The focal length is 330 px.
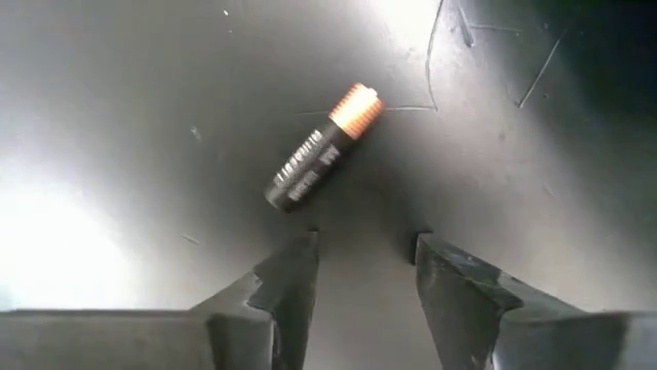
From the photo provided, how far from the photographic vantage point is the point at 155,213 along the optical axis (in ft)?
0.349

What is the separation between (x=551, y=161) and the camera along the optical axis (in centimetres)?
9.8

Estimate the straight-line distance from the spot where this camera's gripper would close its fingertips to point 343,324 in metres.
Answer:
0.028

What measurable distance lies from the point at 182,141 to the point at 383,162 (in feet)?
0.203

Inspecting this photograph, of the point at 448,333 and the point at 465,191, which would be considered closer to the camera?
the point at 448,333

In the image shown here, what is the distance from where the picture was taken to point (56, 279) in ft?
0.371

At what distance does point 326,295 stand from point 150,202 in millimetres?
65

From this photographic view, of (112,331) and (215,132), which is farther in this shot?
(215,132)

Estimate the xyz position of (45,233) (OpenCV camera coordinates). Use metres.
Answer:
(-0.096, 0.015, 0.110)

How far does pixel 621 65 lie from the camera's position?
94 mm

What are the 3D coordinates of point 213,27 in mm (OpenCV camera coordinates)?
(-34, -46, 94)

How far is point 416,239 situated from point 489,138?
3.8cm

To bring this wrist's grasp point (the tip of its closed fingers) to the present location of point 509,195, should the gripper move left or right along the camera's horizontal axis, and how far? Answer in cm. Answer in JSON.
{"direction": "right", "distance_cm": 4.4}

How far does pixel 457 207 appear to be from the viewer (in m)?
0.102

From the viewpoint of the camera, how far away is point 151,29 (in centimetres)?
9.5

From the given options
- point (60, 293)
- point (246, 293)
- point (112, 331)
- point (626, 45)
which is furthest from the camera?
point (60, 293)

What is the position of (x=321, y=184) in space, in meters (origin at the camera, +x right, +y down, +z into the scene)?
(-0.003, -0.001, 0.104)

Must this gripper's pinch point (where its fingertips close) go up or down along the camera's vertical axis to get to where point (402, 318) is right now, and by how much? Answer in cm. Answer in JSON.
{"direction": "down", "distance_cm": 2.4}

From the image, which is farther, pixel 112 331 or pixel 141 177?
pixel 141 177

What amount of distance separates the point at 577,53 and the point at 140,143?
0.132 m

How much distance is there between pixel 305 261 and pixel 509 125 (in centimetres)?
7.0

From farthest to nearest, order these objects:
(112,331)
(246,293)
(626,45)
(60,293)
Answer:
(60,293) > (626,45) > (246,293) > (112,331)

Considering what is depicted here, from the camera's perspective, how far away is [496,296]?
62mm

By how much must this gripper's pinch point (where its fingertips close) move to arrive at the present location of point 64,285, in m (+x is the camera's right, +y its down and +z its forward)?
(-0.103, 0.015, 0.004)

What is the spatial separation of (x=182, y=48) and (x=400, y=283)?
0.322 ft

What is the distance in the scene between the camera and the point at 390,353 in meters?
0.113

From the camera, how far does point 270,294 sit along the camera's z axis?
0.064 meters
